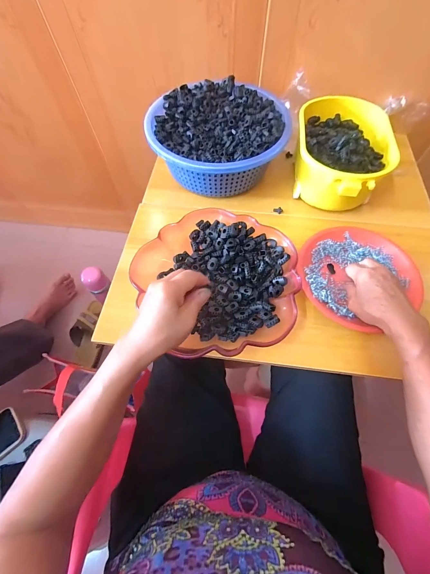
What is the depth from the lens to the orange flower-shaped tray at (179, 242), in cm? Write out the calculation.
Edge pixels: (129, 280), (301, 281)
True size parallel to the image plane ≈ 27.3 cm
Size in the image = √((301 - 129)² + (281 - 280)²) = 172 px
Focal length ≈ 250 px
Depth = focal length × true size / size in the image = 250 × 27.3 / 172 = 39.7 cm
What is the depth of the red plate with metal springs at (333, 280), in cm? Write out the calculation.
Edge pixels: (300, 280), (421, 280)
True size parallel to the image plane ≈ 20.4 cm
Size in the image = 421 - 300 = 121 px
Depth = focal length × true size / size in the image = 250 × 20.4 / 121 = 42.1 cm
